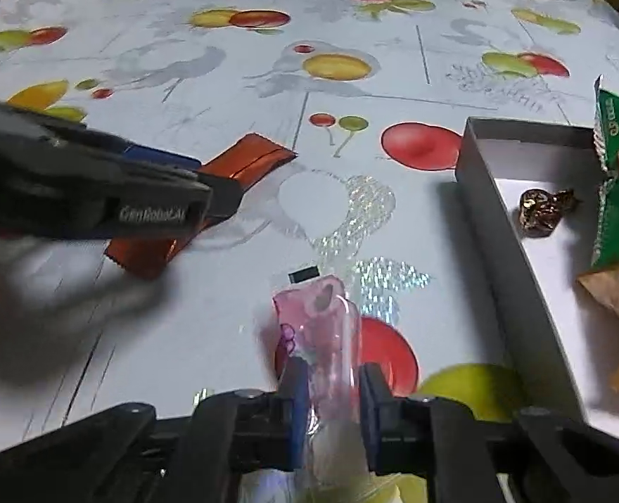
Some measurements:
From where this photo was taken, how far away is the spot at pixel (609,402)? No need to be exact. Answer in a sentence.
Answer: The camera is 18 cm from the spot at pixel (609,402).
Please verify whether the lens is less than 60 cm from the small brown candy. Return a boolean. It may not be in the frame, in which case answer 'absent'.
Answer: true
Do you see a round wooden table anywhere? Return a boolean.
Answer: false
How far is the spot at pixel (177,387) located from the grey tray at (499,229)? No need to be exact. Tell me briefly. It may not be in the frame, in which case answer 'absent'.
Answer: approx 15 cm
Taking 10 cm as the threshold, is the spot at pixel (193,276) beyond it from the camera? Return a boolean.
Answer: true
